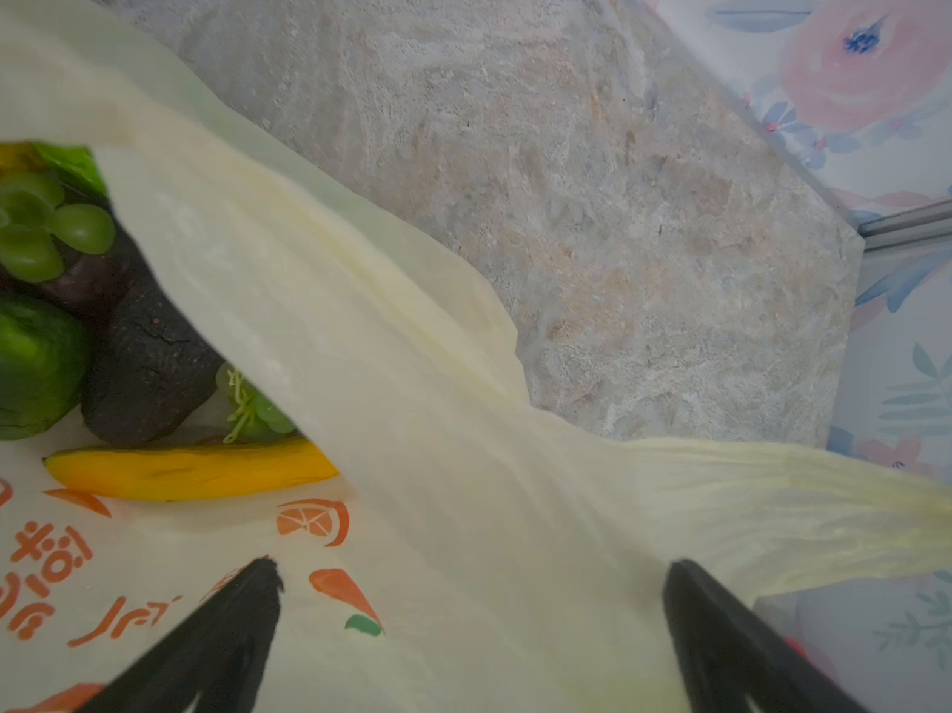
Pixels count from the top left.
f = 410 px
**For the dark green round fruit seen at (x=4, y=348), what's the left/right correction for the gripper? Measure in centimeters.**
17.7 centimeters to the left.

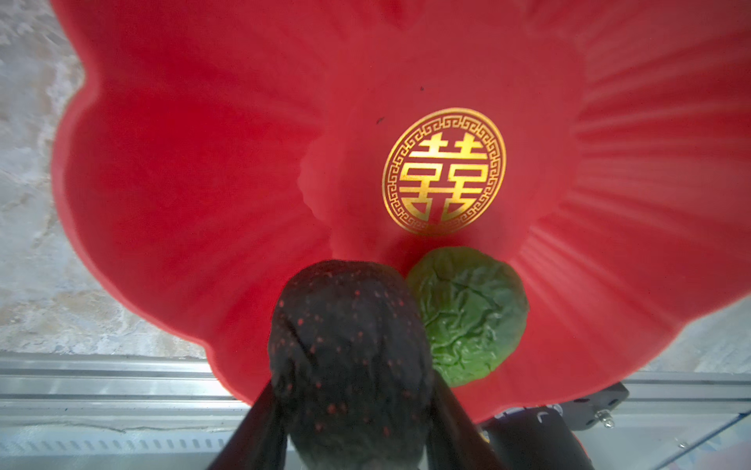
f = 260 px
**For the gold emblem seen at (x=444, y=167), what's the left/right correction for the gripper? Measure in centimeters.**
4.0 centimeters to the right.

